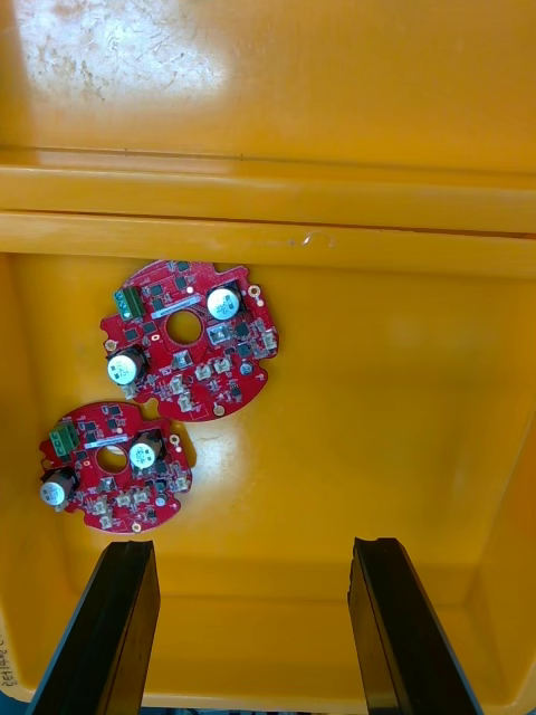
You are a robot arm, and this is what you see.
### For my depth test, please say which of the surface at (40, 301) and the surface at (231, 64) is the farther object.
the surface at (40, 301)

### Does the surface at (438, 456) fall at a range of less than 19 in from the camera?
yes

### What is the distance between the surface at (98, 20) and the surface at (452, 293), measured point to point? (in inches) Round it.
8 in

